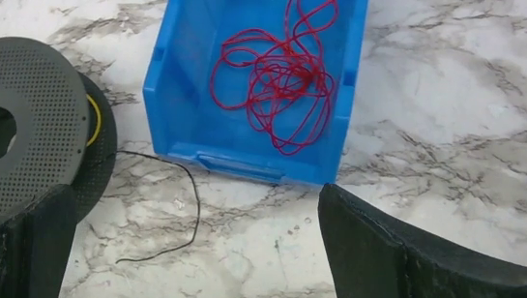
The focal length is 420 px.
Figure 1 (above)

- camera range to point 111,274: 38.5 cm
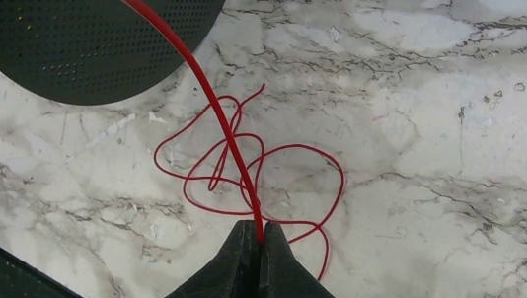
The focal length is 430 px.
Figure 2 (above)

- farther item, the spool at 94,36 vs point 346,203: Point 346,203
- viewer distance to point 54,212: 39.6 cm
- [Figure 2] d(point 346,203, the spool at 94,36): 18.8 cm
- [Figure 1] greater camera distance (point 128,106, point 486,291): Point 128,106
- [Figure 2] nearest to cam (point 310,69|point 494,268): Point 494,268
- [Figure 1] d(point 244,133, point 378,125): 12.4 cm
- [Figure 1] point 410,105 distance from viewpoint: 40.6 cm
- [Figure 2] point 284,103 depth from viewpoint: 31.2 cm
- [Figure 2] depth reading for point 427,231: 27.0 cm
